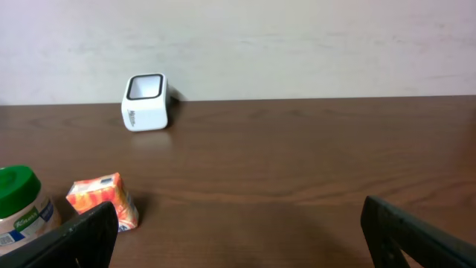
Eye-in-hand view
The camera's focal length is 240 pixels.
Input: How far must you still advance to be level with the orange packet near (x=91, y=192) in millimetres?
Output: 132 mm.
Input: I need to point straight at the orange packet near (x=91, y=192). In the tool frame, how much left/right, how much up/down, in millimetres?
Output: Left by 153 mm / down by 91 mm.
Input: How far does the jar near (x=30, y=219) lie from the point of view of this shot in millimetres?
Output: 261 mm.
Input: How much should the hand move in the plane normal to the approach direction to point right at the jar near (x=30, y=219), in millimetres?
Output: Left by 225 mm / down by 123 mm.
